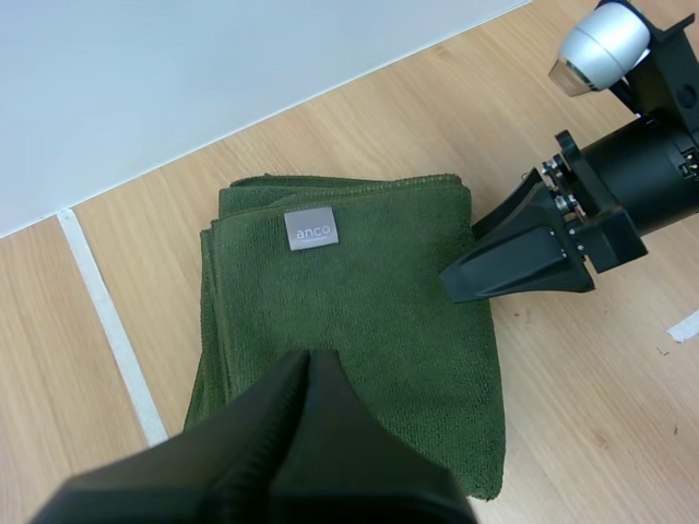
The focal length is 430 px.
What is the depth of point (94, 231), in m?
0.309
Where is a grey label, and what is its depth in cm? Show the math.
Pixel: (311, 228)
Edge pixels: (288, 232), (334, 224)
Size in the image = sqrt((334 - 288)**2 + (232 - 224)**2) = 47 px
True size ~ 3.1 cm
Distance from the camera = focal length * true size / size in the image = 430 * 3.1 / 47 = 28.4 cm
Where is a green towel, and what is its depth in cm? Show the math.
Pixel: (365, 297)
Edge pixels: (201, 315), (494, 339)
Size in the image = sqrt((494 - 201)**2 + (339 - 315)**2) = 294 px
True size ~ 19.1 cm
Distance from the camera = focal length * true size / size in the image = 430 * 19.1 / 294 = 27.9 cm
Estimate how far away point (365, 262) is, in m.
0.275
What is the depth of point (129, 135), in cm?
29.0
